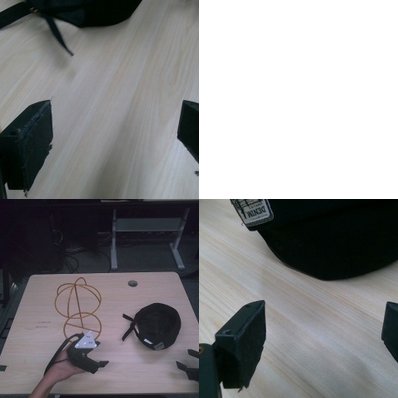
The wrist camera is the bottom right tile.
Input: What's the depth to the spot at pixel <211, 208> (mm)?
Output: 266
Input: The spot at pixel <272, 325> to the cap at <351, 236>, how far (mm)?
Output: 88
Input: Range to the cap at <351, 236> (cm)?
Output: 12.9
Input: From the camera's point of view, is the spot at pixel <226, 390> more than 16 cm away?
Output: no
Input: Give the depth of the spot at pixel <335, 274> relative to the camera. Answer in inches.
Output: 6.2
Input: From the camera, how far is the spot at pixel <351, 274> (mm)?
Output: 157
